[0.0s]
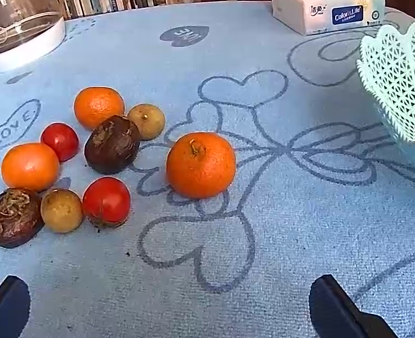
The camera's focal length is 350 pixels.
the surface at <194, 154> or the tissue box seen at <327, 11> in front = surface at <194, 154>
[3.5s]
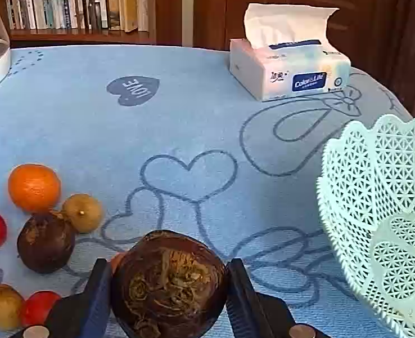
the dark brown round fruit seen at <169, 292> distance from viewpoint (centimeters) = 10.1
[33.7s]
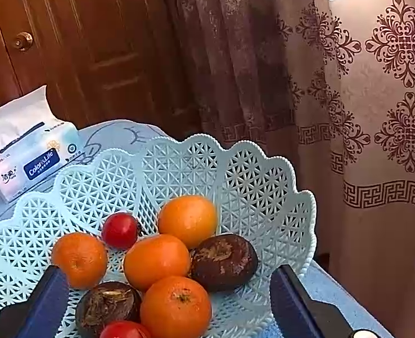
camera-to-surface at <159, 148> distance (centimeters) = 28.7
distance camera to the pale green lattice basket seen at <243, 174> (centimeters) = 25.3
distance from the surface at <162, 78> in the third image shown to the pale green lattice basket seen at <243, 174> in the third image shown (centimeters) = 107.8
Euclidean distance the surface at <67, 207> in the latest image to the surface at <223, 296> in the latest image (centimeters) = 14.4
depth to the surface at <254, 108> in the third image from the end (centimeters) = 26.0
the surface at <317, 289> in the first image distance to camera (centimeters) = 10.3
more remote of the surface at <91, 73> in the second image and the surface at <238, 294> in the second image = surface at <91, 73> in the second image
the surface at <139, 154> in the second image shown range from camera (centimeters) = 28.7
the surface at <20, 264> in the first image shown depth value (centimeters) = 17.1
